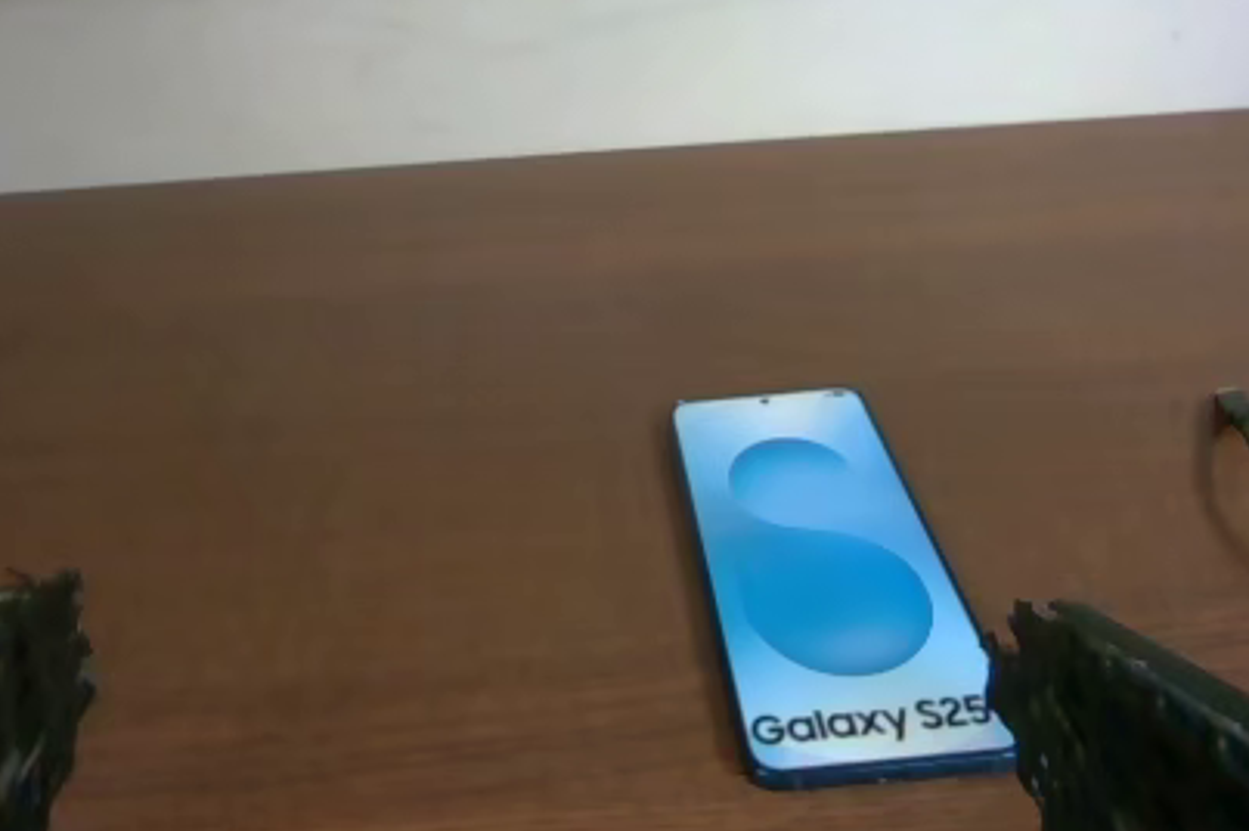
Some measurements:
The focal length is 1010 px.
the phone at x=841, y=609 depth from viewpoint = 30.2 centimeters
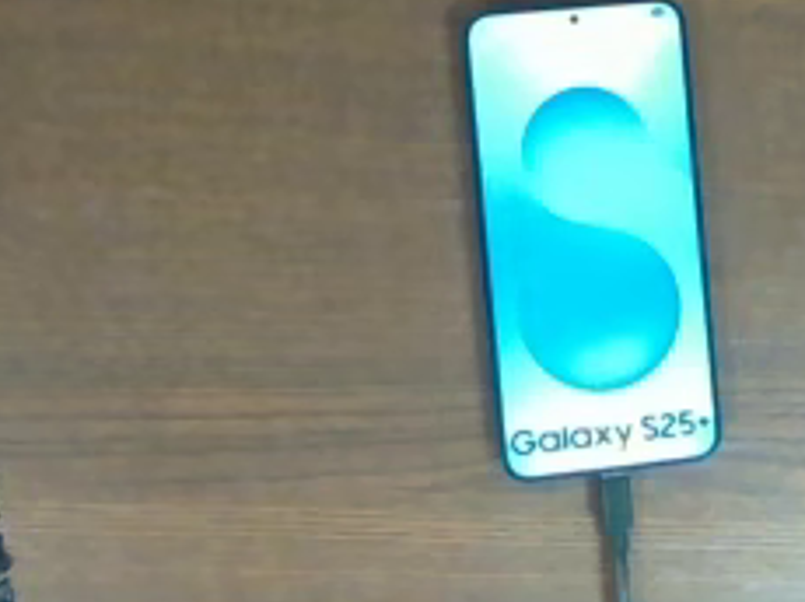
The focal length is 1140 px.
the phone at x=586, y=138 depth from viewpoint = 38.5 centimeters
